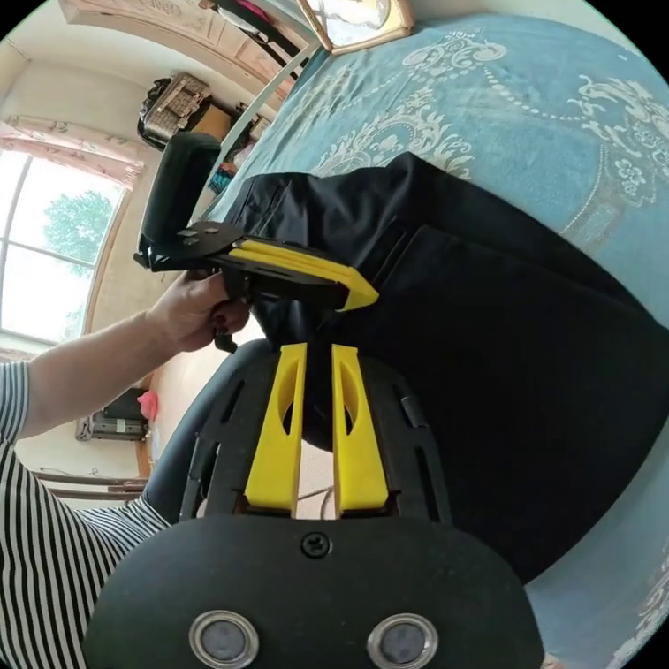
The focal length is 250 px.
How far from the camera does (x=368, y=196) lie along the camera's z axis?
0.328m

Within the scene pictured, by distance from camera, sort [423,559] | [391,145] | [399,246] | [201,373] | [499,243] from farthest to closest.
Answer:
[201,373] → [391,145] → [399,246] → [499,243] → [423,559]

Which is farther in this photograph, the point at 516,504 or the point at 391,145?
the point at 391,145

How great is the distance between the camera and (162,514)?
0.913ft

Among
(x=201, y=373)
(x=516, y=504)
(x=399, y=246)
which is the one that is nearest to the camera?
(x=516, y=504)

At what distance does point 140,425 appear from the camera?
316.3cm

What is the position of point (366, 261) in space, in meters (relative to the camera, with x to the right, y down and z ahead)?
(0.040, -0.093, 0.306)

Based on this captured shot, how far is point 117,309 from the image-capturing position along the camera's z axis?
2.755 metres

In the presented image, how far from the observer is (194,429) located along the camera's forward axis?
14.04 inches

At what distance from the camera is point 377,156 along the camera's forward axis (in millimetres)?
374

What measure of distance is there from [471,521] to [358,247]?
340 millimetres

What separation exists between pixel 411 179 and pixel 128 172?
341.4 centimetres

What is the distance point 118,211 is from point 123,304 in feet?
4.407

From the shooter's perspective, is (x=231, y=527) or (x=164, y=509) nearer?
(x=231, y=527)

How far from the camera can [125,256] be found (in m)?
2.481

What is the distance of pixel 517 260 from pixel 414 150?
0.257 metres

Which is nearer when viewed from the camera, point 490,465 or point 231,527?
point 231,527

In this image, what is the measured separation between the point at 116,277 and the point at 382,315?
151.64 inches

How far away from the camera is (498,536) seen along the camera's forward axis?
145 mm

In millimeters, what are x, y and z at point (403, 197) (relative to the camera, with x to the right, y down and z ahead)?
(89, -174, 285)

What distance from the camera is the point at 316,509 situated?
3.234 ft

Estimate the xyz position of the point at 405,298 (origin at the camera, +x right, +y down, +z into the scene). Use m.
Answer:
(0.078, -0.040, 0.267)

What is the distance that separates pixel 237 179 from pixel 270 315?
73.3 centimetres
